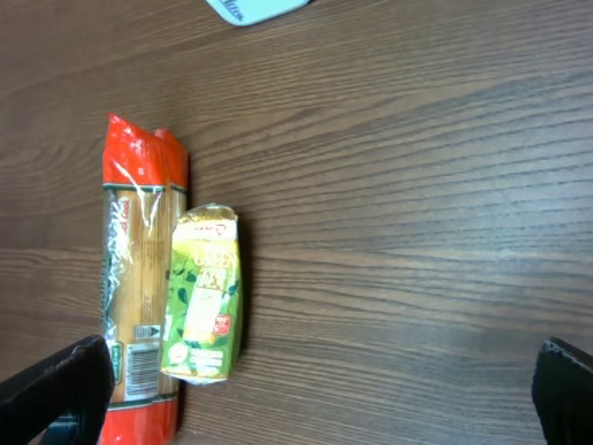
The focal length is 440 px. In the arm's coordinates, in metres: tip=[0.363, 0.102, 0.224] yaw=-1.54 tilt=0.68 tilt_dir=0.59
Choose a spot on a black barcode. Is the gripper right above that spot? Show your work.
Black barcode: pixel (143, 355)
Going straight down, the gripper lands at: (454, 292)
Gap right in the picture ≈ -0.242 m
Gap up in the picture ≈ -0.056 m
Picture right, in the arm's axes = (cos(yaw), sin(yaw)) = (cos(-1.54), sin(-1.54)) = (0.031, -1.000)
Picture up, in the arm's axes = (-sin(yaw), cos(yaw)) = (1.000, 0.031)
Move = gap right · picture right + gap up · picture up = -0.242 · (0.031, -1.000) + (-0.056) · (1.000, 0.031) = (-0.064, 0.240) m
Target = tip + move = (0.363, 0.102) + (-0.064, 0.240) = (0.299, 0.342) m
Distance to move = √((-0.064)² + 0.240²) = 0.248 m
Lined up (within 0.02 m)? 0.248 ≥ 0.02, so no
